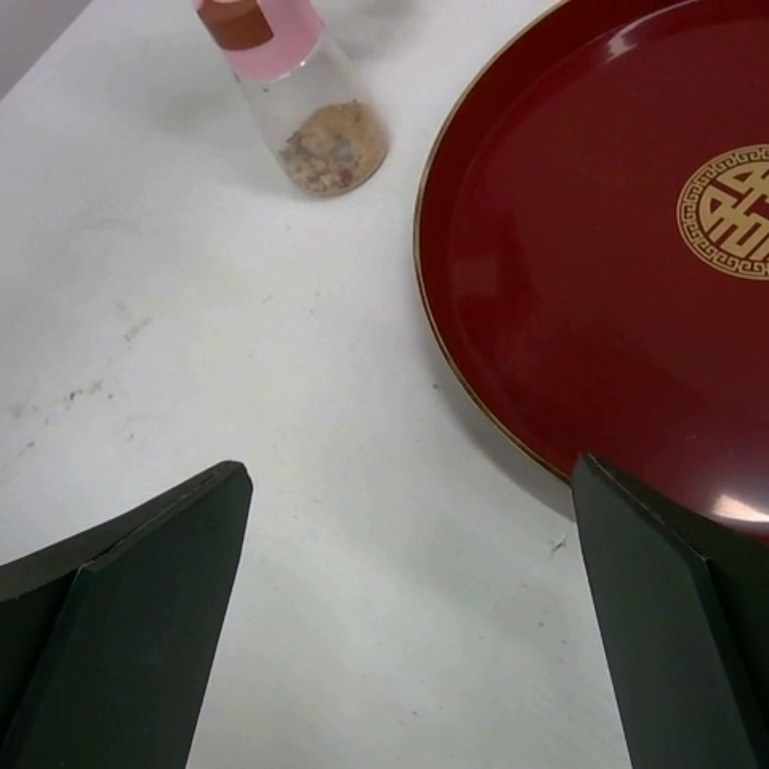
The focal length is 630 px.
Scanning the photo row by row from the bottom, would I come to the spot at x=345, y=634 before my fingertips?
yes

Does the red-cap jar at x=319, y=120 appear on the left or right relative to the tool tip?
left

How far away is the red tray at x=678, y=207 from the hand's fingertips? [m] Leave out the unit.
0.203

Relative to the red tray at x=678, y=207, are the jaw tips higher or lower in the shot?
lower

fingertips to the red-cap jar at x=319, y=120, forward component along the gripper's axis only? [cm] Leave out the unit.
22.1

